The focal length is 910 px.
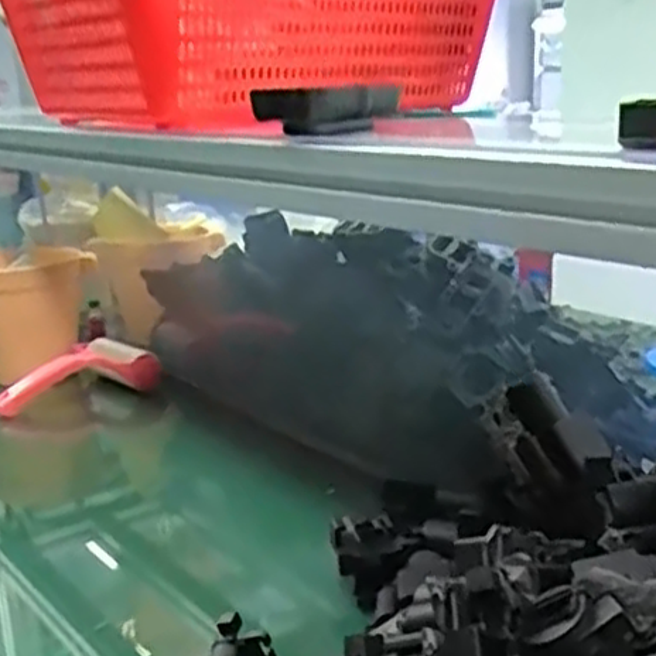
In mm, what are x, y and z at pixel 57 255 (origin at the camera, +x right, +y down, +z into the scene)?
(-292, -78, 995)

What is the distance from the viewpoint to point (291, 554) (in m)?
1.03

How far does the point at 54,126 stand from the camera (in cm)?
80.2

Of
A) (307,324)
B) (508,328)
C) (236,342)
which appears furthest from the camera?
(236,342)

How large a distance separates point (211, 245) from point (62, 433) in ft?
1.08

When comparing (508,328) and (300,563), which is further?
(300,563)

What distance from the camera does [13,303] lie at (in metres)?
1.05

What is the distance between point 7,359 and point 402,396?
23.06 inches

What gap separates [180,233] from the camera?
1162mm

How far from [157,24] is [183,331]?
1.807ft

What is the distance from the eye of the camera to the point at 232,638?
1.565 feet

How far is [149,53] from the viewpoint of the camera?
62.8 cm

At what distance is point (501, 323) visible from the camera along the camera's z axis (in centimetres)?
82.3

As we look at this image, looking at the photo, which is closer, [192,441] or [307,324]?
[307,324]

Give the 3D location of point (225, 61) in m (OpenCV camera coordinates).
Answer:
(-0.076, -0.198, 0.686)

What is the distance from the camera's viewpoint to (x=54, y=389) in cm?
101.0

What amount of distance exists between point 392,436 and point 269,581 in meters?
0.40

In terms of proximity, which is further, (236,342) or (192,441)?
(192,441)

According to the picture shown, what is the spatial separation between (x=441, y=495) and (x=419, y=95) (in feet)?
1.14

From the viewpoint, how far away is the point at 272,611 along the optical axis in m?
1.07

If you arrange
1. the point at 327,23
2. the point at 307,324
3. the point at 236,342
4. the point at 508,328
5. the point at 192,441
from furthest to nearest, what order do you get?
the point at 192,441 > the point at 236,342 > the point at 307,324 > the point at 508,328 > the point at 327,23

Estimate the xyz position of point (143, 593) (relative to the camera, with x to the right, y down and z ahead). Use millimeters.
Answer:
(-277, 398, 1361)

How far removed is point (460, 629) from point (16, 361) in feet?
3.05
